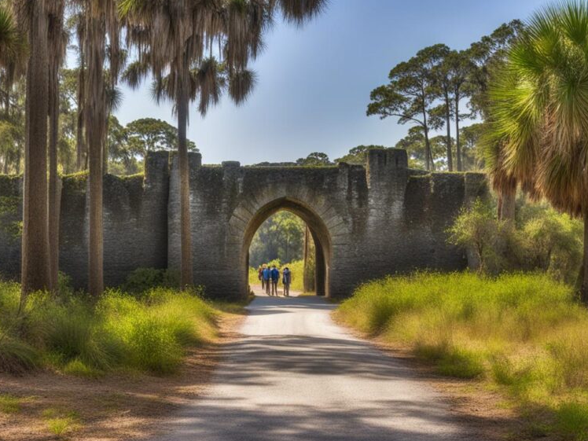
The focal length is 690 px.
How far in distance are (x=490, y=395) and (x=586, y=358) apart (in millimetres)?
1295

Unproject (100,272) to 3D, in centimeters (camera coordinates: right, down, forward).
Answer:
(-541, 145, 1901)

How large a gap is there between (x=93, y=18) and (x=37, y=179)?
619 centimetres

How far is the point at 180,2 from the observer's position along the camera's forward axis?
1951 centimetres

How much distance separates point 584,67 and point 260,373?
27.5 ft

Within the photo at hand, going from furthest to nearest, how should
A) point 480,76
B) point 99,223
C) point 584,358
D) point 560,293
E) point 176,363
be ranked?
point 480,76 → point 99,223 → point 560,293 → point 176,363 → point 584,358

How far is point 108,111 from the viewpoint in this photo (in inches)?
999

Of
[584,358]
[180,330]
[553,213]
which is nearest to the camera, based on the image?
[584,358]

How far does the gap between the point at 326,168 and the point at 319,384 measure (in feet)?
64.0

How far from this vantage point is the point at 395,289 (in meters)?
18.4

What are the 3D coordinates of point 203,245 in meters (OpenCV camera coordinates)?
(-3.58, 1.00, 27.32)

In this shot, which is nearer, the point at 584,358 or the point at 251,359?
the point at 584,358

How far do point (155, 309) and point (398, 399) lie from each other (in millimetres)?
8021

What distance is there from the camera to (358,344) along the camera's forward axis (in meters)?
13.7

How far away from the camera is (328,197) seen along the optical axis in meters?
27.9

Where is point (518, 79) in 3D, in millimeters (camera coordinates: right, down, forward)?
(4629, -2908, 14563)

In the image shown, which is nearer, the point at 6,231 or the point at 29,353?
the point at 29,353

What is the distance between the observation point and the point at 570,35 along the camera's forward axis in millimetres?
13617

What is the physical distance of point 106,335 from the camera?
1044 cm

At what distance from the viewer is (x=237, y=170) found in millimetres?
27706

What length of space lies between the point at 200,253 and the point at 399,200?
8225 mm

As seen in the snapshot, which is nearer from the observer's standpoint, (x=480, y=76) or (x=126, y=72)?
(x=126, y=72)

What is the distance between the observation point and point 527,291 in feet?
52.4
